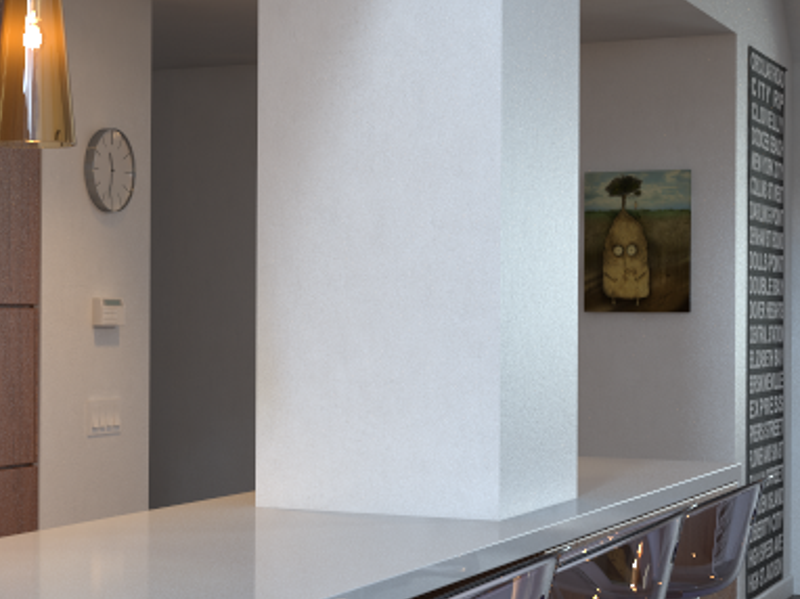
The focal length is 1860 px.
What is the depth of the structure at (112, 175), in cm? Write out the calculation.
Edge pixels: (109, 127), (109, 213)
Physical size ≈ 30.9 cm
Apparent size = 213 − 127 = 86 px
Depth = focal length × physical size ÷ apparent size = 1860 × 30.9 ÷ 86 = 668.3 cm
